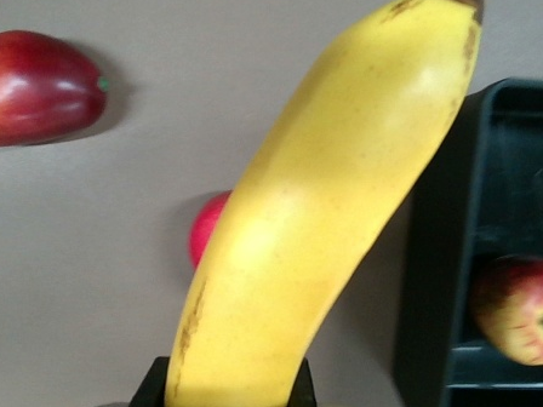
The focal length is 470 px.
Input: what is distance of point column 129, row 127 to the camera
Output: 33.1 centimeters
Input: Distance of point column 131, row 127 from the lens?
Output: 33.1 centimeters
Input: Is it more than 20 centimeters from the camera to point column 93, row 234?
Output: yes
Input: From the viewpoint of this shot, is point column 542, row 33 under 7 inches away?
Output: no
